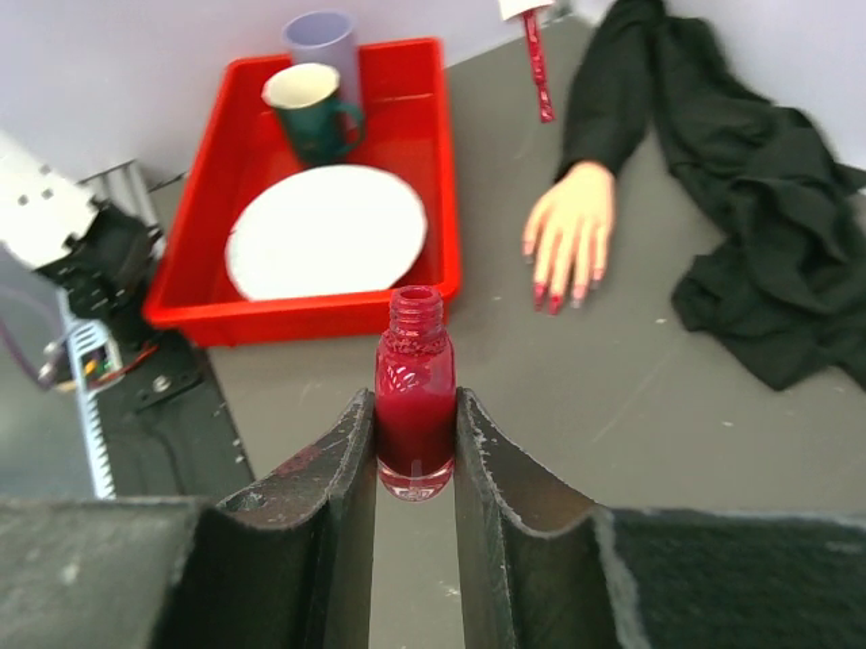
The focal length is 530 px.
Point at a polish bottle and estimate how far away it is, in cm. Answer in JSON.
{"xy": [416, 356], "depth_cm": 12.1}
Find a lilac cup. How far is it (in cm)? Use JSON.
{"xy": [322, 41], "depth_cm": 67.2}
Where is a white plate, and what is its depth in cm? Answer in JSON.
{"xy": [325, 230], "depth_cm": 59.6}
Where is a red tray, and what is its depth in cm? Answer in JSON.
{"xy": [444, 191], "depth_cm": 53.2}
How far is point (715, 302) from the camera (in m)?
0.49
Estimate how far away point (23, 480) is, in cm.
48.3
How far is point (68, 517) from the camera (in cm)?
3.6
